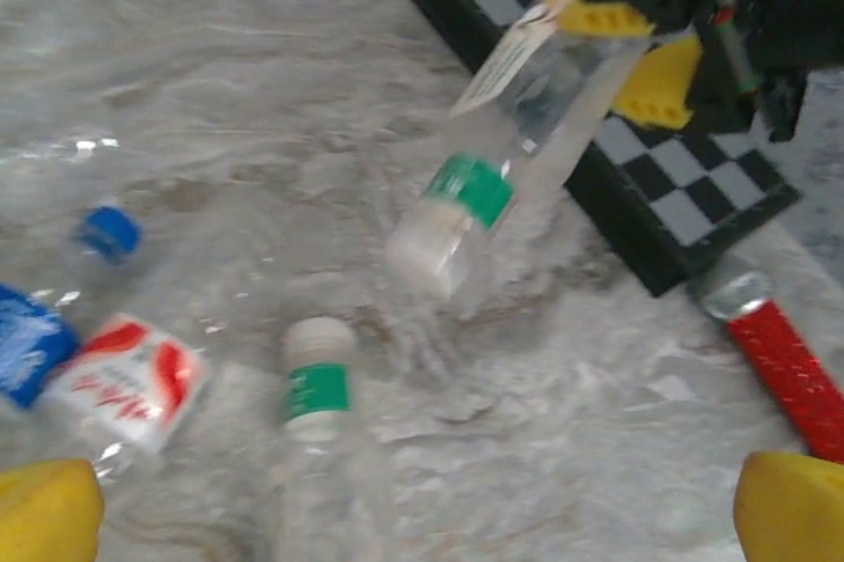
- If the tilted green-capped bottle at (504, 171) drifted to the left in the image, would it gain clearance from the red-labelled bottle at (129, 381)?
= no
- If the gripper needs to reach the red-labelled bottle at (129, 381), does it go right or left from the camera's viewpoint?
= left
- From the camera's view, which side of the gripper is the tilted green-capped bottle at (504, 171) not on, left or right?
= left
